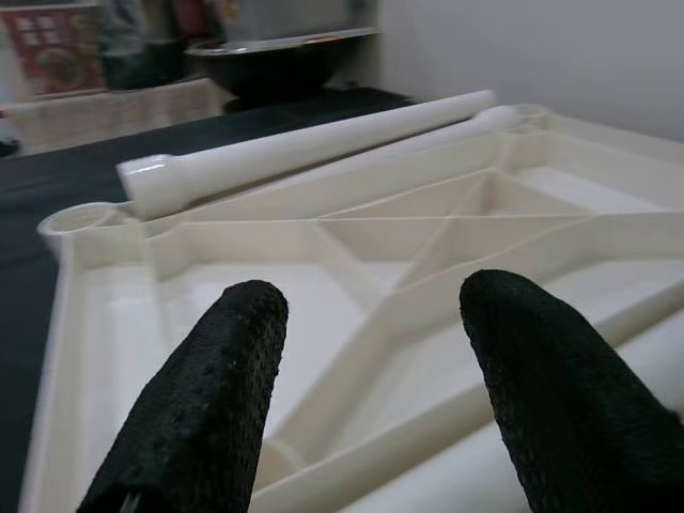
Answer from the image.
[request] Estimate how far from the lens the spot at pixel (383,339) is. Report lengths in meters.
[reply] 0.230 metres, roughly.
[request] Calculate the distance from the spot at pixel (218,195) to the spot at pixel (310,143). Report lengths in meters.
[reply] Around 0.091 metres, point to point.
[request] What's the depth of the spot at pixel (241,200) in this frame, in meters?
[reply] 0.338 metres, roughly.
[request] what is distance of the spot at pixel (310,143) to the camera
Report lengths in meters.
[reply] Estimated at 0.380 metres.
[request] What's the 3D distance the spot at pixel (449,152) to the spot at pixel (181,295), in meters?
[reply] Estimated: 0.256 metres.
